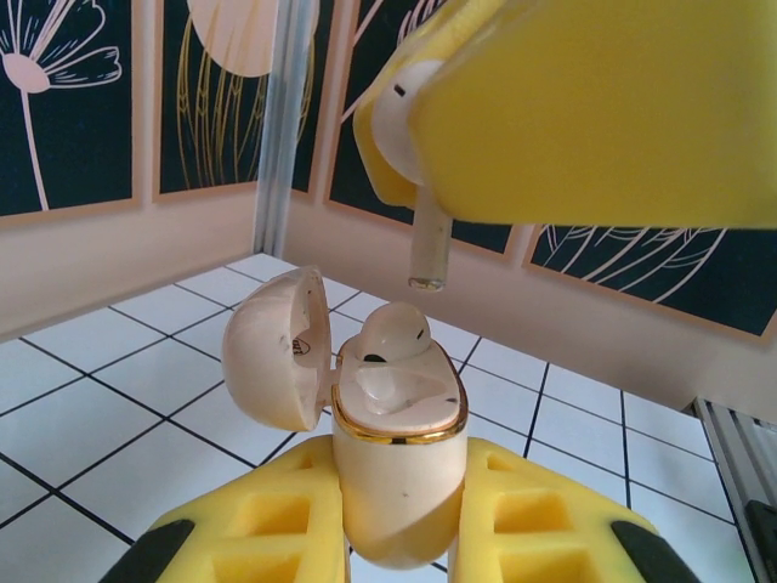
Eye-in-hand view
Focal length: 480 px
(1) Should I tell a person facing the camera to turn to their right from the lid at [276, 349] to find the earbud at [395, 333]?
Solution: no
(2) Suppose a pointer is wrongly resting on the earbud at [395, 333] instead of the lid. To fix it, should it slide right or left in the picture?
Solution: left
